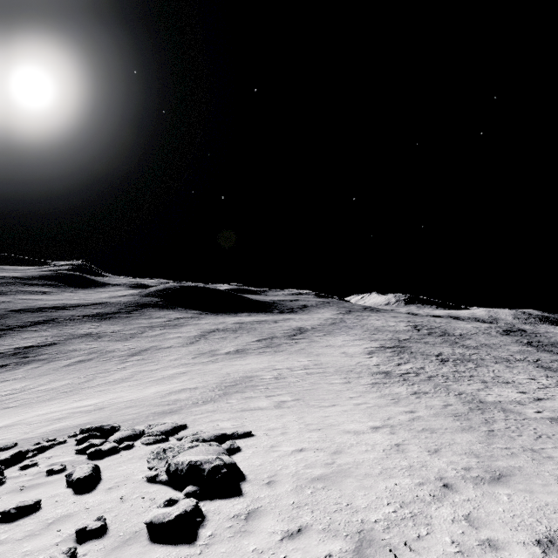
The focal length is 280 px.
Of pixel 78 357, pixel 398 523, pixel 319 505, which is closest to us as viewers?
pixel 398 523

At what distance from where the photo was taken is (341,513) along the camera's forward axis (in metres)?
5.49

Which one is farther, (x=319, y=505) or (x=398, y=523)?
(x=319, y=505)

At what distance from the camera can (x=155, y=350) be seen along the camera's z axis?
44594 millimetres

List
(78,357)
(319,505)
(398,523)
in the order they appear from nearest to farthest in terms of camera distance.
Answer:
(398,523)
(319,505)
(78,357)

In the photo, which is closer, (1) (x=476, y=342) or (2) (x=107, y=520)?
(2) (x=107, y=520)

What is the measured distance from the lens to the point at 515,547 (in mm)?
4496

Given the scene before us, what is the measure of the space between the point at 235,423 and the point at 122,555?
836 cm

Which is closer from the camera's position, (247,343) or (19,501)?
(19,501)

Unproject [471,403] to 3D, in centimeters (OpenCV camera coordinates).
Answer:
(1078, 696, 1564)

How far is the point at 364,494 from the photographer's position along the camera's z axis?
618cm

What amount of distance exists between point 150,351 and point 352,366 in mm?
31314

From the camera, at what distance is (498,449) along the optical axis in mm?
8859

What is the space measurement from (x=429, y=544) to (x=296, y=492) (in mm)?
2780

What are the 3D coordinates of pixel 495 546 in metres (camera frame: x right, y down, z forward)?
(3.53, 4.35, 4.54)

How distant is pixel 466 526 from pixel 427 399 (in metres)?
12.8

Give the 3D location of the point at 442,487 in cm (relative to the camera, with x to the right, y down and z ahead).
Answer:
(377, 481, 643)

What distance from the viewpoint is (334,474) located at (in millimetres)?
7191

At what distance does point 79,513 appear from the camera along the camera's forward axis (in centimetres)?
618

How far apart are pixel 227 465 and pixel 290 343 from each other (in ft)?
127

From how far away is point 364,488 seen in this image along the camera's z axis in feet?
21.2

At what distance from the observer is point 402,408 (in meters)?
14.3

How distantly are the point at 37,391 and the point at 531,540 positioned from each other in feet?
128
